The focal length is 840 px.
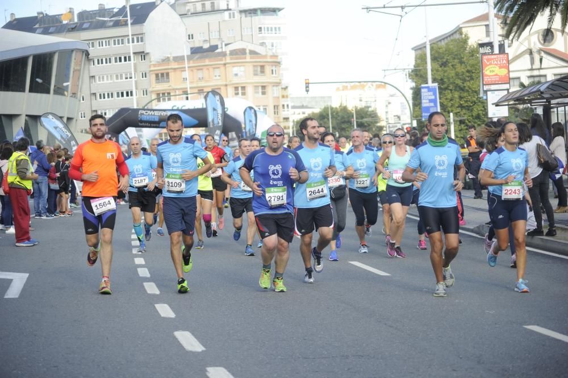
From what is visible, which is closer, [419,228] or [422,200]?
[422,200]

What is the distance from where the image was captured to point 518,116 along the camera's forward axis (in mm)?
55688

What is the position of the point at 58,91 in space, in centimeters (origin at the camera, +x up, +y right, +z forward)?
(739, -1714, 6425)

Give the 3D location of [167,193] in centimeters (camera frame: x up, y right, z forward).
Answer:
(-5, -138, 1002)

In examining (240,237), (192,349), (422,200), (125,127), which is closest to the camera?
(192,349)

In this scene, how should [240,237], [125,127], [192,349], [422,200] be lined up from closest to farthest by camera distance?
1. [192,349]
2. [422,200]
3. [240,237]
4. [125,127]

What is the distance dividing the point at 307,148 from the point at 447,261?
232 cm

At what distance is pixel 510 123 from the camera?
9617 mm

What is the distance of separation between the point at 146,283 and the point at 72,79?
192 feet

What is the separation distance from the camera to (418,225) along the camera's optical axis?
14539mm

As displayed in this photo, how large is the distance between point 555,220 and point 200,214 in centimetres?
668

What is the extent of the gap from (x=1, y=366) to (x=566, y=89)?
1228 centimetres

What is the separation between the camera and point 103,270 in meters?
9.80

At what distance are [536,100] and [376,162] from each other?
5.67 meters

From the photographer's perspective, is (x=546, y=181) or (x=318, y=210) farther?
(x=546, y=181)

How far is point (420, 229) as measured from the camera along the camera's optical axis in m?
14.4

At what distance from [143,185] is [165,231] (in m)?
4.62

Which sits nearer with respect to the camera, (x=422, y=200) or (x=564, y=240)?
(x=422, y=200)

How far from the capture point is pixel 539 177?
13656mm

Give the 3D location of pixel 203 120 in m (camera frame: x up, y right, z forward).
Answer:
(3.46, -4.08, 42.91)

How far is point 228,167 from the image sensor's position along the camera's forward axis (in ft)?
49.2

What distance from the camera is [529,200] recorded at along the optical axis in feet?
33.6

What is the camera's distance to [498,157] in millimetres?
9781
